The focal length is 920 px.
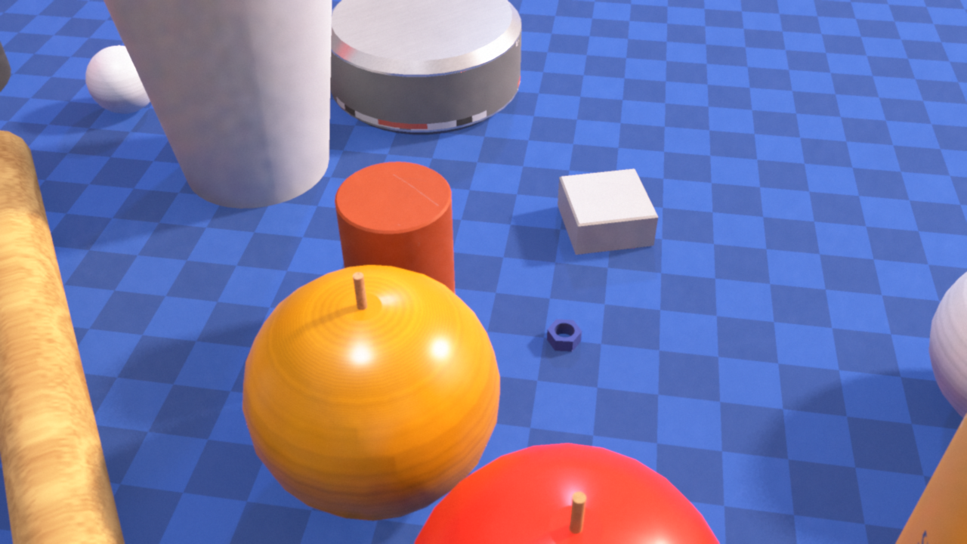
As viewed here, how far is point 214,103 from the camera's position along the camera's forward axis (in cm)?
31.3

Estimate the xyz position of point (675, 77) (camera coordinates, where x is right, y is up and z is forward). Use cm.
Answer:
(8.8, 8.9, 42.2)

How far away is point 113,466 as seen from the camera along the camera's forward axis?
0.265 metres

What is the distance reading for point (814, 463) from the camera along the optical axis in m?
0.264

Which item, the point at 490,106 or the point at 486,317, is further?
the point at 490,106

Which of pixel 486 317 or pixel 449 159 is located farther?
pixel 449 159

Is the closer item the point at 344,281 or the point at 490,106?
the point at 344,281

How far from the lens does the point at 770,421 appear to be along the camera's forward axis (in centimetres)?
27.5

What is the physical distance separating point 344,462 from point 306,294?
0.044 meters

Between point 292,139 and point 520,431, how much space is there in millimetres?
140

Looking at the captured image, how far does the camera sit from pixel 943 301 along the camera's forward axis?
0.865ft

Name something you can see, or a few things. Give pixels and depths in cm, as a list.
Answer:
- nut [566, 329]: 30.1 cm
- ball [115, 81]: 38.2 cm

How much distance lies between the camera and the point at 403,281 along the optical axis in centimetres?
23.4

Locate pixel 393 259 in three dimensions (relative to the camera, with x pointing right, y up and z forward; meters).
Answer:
(-0.026, 0.004, 0.264)

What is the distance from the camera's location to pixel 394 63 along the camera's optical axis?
366 millimetres

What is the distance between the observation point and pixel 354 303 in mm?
225

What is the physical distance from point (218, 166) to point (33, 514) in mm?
149

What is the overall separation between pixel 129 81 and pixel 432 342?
0.232 m
